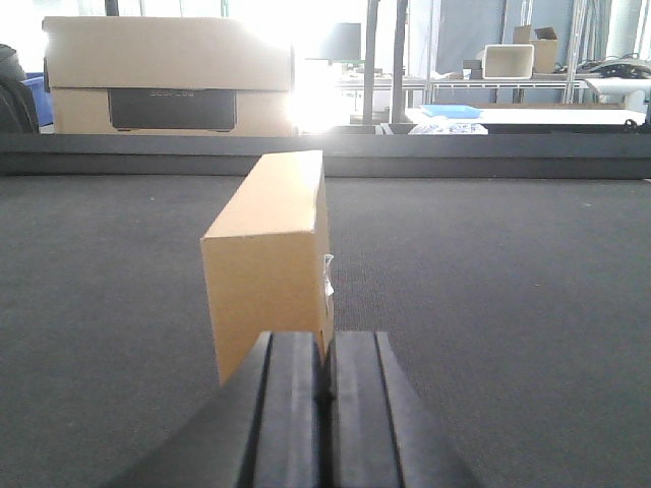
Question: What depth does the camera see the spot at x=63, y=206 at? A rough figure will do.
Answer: 80 centimetres.

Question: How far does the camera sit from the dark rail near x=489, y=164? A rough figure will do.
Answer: 97 centimetres.

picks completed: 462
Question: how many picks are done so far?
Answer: 462 picks are done so far.

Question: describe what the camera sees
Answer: A plain brown box stands on a dark grey surface just ahead of the gripper, with more boxes and shelving in the bright background.

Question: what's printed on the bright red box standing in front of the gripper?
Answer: That box is plain brown, not red.

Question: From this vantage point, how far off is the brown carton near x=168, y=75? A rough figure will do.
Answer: 95 centimetres.

